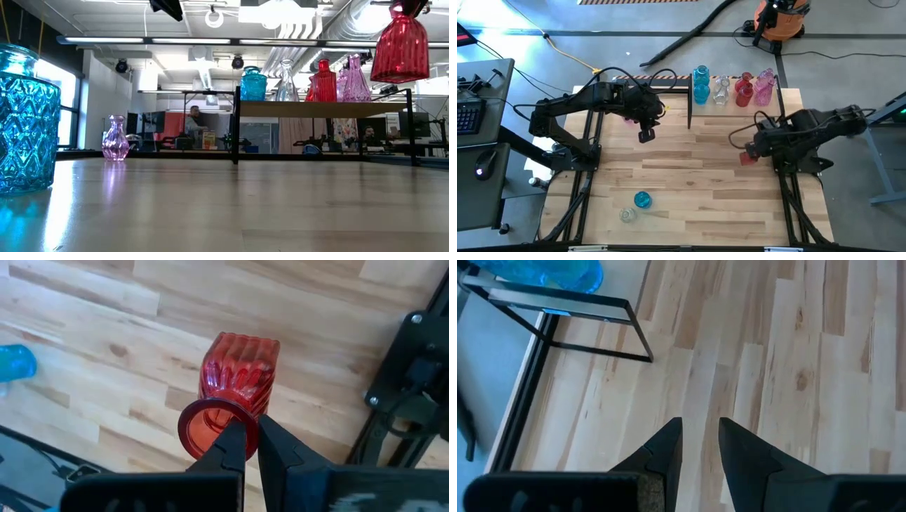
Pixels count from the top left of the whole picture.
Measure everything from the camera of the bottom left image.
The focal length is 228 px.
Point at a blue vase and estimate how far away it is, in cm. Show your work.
Location: (15, 363)
Edges: (16, 343), (19, 379)
Apparent size = √((19 - 16)² + (379 - 343)²) = 36 px
Real size ≈ 6.5 cm
Depth = focal length · real size / apparent size = 228 · 6.5 / 36 = 41.2 cm
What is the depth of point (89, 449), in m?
0.456
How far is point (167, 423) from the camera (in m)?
0.399
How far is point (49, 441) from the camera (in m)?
0.474
